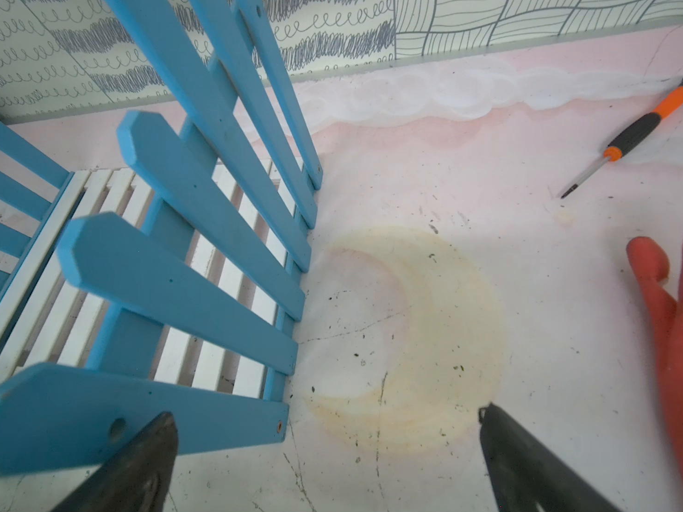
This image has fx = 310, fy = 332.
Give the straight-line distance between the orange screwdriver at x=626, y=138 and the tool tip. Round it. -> 0.29 m
